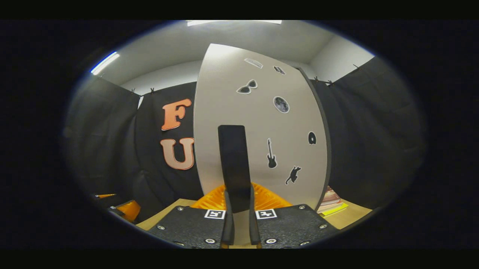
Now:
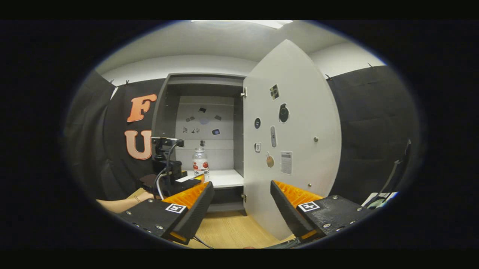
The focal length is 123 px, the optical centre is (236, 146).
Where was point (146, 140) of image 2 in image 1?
[186, 148]
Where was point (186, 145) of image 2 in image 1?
hidden
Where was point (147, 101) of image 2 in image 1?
[181, 107]
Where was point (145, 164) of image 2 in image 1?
[187, 175]
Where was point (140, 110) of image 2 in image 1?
[174, 117]
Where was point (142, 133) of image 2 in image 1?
[181, 141]
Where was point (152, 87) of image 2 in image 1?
[184, 93]
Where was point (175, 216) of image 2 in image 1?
on the gripper
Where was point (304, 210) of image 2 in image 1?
on the gripper
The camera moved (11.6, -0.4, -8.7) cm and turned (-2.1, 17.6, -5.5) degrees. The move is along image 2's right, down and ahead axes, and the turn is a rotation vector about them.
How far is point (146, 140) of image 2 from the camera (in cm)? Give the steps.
In image 1: (186, 148)
Lens distortion: too large to triangulate
Depth ≈ 80.5 cm
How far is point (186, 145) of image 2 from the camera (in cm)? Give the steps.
In image 1: hidden, so can't triangulate
Depth ≈ 72.5 cm
